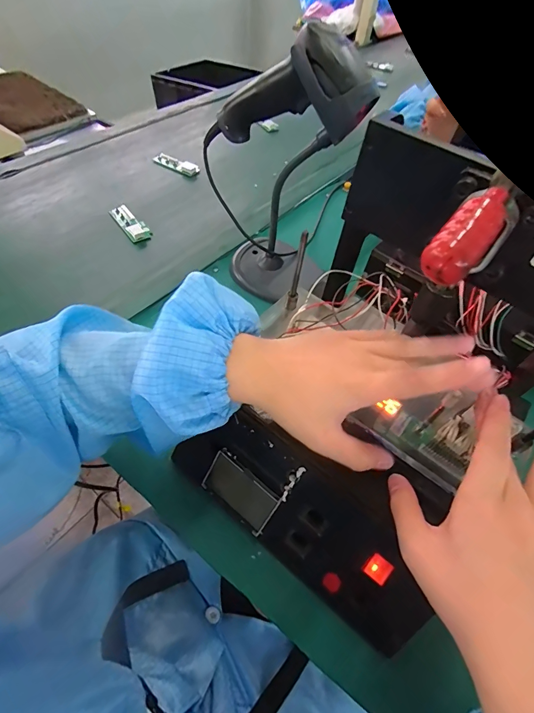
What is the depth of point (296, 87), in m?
0.352
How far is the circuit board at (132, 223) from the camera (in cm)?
61.2
